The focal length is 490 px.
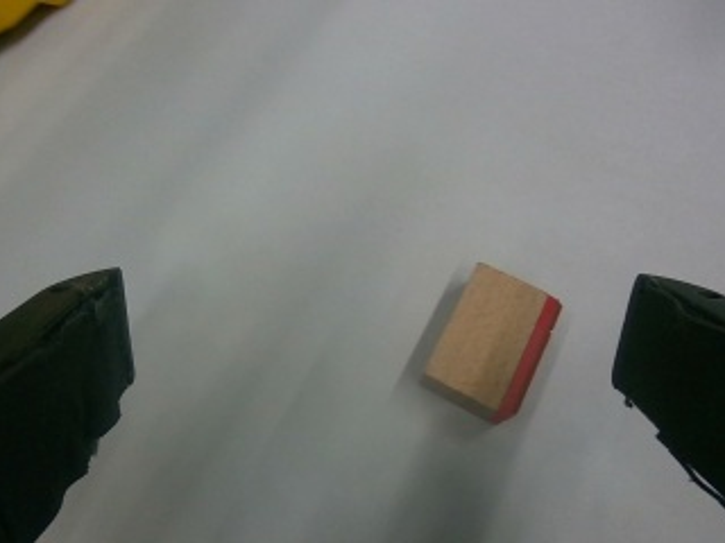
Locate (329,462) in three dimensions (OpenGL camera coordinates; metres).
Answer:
(-0.009, -0.051, -0.130)

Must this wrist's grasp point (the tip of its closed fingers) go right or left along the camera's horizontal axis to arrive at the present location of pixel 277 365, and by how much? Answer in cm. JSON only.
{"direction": "left", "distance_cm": 2.6}

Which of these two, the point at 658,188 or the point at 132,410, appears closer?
the point at 132,410

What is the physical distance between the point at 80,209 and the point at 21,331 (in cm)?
11.6

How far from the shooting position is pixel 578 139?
171 mm

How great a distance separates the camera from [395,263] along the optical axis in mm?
153

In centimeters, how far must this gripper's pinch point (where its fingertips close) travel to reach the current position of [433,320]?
3.8

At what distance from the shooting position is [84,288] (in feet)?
0.247

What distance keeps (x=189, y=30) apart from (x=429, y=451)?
183 millimetres

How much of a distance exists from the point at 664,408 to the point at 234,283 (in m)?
0.114

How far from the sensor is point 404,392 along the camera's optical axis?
138 mm

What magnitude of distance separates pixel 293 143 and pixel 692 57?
147 mm

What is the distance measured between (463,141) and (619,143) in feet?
0.169

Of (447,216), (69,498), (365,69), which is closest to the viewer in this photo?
(69,498)

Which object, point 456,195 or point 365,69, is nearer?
point 456,195

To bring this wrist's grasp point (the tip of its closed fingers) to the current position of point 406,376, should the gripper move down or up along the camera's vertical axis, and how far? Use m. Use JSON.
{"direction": "down", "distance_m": 0.022}

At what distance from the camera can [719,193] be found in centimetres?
16.2

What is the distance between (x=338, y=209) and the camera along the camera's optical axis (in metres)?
0.161

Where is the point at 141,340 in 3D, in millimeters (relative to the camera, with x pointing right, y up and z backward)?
(-67, -21, -144)

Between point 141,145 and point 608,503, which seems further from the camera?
point 141,145

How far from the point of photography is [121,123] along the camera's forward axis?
0.582 feet

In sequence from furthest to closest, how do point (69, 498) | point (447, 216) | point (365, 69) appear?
point (365, 69)
point (447, 216)
point (69, 498)

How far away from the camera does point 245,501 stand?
126 mm

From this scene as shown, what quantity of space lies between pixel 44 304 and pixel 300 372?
0.259 ft

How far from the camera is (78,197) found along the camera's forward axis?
0.540 feet

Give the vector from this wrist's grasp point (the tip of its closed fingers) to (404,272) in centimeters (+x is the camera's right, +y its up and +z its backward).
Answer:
(1.1, 0.7, -3.8)

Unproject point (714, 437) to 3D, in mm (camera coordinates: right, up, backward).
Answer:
(50, -24, -73)
